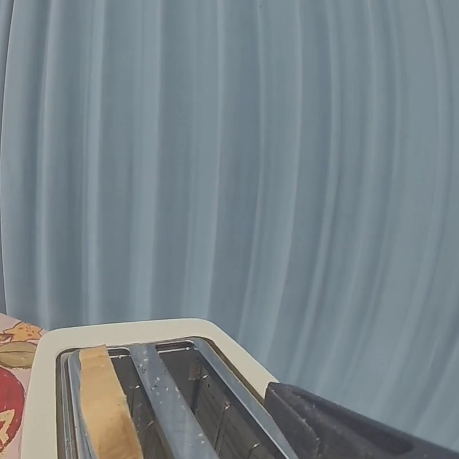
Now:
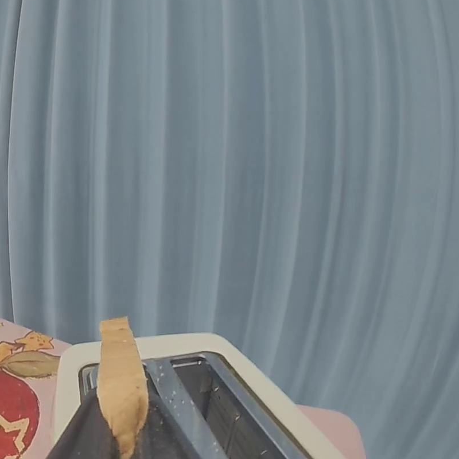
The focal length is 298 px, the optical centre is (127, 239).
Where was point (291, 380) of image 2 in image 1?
[287, 369]
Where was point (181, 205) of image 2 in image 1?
[175, 194]
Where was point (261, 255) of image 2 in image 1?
[256, 245]
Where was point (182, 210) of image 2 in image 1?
[176, 199]
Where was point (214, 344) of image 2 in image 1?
[203, 329]
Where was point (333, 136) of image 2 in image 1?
[328, 124]
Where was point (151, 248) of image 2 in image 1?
[144, 238]
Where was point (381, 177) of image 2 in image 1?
[378, 166]
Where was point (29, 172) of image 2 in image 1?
[21, 163]
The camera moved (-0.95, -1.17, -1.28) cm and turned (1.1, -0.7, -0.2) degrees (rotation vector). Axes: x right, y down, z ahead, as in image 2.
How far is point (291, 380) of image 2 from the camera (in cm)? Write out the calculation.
Same point in image 1: (287, 369)
Lens distortion: too large to triangulate
Depth by eye: about 81.5 cm
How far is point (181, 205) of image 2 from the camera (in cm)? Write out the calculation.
Same point in image 1: (175, 194)
Lens distortion: small
Without the rotation = (175, 194) rotated by (-1.1, 0.7, 0.2) degrees = (179, 200)
Shift in y = 200 - 205 = -5 px, too small to triangulate
Depth by eye: about 87.9 cm
